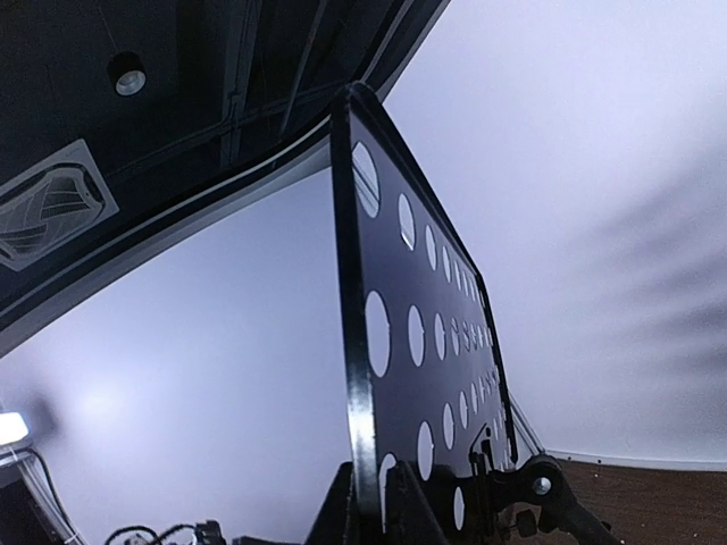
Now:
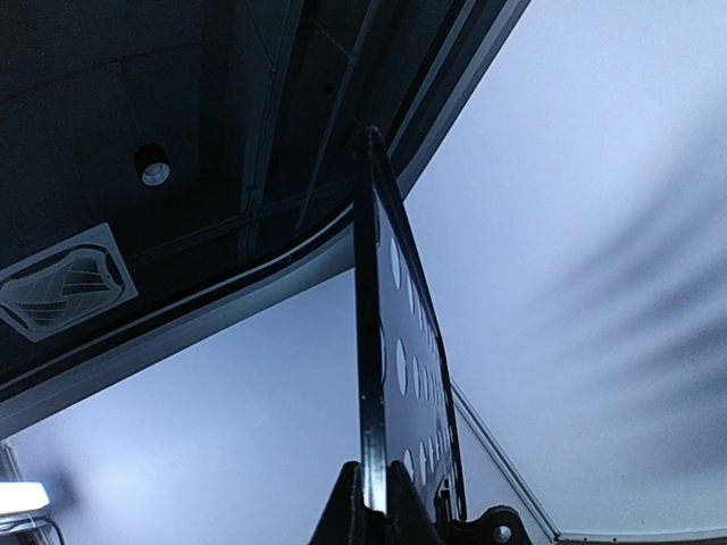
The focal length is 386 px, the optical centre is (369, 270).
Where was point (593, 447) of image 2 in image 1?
[585, 364]
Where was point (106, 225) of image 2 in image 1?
[81, 141]
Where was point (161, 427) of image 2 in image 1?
[139, 342]
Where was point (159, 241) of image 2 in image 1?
[139, 153]
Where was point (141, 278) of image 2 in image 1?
[121, 193]
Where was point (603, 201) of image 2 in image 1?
[613, 101]
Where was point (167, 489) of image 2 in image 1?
[148, 408]
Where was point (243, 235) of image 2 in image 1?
[225, 142]
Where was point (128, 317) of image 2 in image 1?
[110, 234]
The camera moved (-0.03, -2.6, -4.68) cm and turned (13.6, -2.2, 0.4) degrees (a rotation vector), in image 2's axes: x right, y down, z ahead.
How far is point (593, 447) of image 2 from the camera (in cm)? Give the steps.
In image 1: (585, 364)
Lens distortion: too large to triangulate
Depth by eye ≈ 63.5 cm
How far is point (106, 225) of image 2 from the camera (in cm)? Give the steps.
In image 1: (81, 141)
Lens distortion: too large to triangulate
Depth by eye ≈ 172.4 cm
